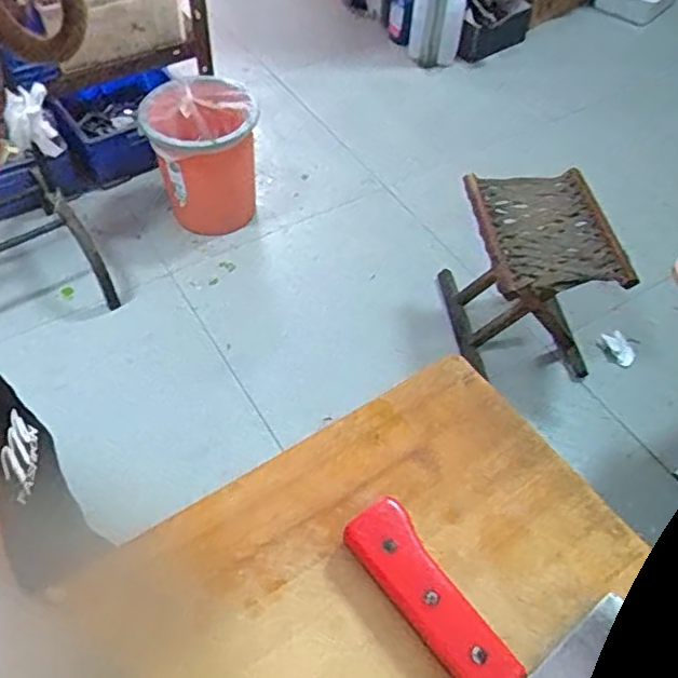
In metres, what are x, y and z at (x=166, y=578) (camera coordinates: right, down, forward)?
(-0.083, 0.115, 0.309)

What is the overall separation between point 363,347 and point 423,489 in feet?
3.315

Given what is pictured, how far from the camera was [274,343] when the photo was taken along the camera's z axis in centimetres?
131.9

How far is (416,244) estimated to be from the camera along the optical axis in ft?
5.006

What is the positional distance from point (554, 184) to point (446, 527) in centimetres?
101.5

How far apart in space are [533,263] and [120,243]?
3.003 ft

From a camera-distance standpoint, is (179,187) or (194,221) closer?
(179,187)

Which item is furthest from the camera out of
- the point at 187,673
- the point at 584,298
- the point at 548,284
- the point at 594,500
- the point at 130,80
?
the point at 130,80

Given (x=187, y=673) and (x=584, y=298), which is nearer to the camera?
(x=187, y=673)

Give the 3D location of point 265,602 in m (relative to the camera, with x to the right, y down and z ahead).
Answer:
(-0.035, 0.124, 0.303)

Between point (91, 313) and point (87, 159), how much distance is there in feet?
1.377

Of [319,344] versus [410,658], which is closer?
[410,658]

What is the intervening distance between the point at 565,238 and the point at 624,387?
1.349 feet

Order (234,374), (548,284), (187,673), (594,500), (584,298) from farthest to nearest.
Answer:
(584,298) > (234,374) > (548,284) > (594,500) > (187,673)

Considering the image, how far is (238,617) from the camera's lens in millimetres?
299

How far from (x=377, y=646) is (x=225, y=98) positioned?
1.253 m

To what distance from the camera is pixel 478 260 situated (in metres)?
1.456

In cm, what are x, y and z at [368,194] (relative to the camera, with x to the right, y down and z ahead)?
(7.4, -35.7, 159.8)

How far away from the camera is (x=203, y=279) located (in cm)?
139.0

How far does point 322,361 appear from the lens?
132.2 centimetres

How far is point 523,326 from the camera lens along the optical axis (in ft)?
4.297

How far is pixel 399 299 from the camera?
4.619 feet

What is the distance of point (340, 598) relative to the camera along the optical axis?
0.307 meters
